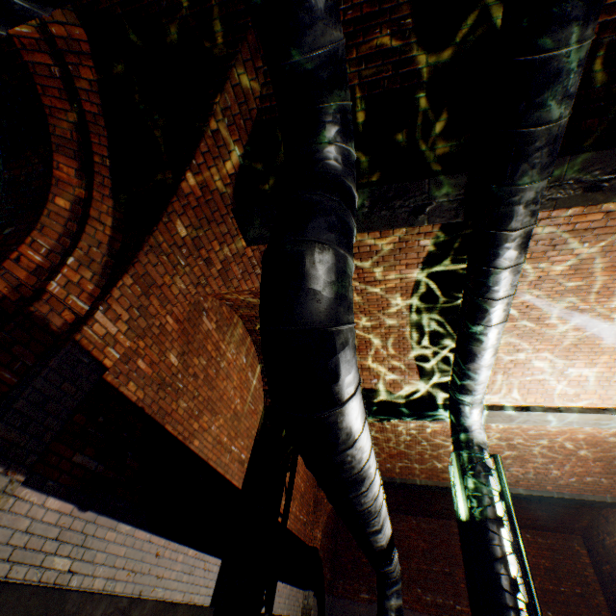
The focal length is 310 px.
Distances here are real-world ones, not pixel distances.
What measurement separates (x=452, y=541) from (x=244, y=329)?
42.9 ft

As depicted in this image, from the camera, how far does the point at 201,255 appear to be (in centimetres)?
390

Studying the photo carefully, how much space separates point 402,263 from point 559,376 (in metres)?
3.97

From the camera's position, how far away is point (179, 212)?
351 cm

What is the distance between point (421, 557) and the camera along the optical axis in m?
12.4

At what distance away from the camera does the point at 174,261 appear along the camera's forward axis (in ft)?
12.0

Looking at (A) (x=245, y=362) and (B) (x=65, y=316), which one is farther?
(A) (x=245, y=362)

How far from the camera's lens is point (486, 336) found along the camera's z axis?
438cm

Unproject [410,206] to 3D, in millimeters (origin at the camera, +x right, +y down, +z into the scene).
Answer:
(1157, -1146, 3477)

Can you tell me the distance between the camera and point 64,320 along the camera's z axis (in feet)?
9.13

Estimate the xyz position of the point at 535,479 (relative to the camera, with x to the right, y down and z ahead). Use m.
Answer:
(6.61, 4.99, 8.94)

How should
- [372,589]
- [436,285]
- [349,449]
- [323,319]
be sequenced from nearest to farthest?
[323,319] → [349,449] → [436,285] → [372,589]

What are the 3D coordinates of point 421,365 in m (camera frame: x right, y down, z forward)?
(2.25, 1.14, 6.13)

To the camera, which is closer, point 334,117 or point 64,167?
point 334,117

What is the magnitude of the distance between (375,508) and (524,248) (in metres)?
3.31

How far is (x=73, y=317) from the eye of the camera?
286 centimetres

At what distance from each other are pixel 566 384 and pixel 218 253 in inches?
258

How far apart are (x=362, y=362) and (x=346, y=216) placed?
15.2ft

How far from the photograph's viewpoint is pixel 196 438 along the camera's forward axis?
462 cm

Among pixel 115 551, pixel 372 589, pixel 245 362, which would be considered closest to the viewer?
pixel 115 551

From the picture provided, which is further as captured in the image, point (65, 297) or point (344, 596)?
point (344, 596)

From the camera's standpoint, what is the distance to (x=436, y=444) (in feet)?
28.8

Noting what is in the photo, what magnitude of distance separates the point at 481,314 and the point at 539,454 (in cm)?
682
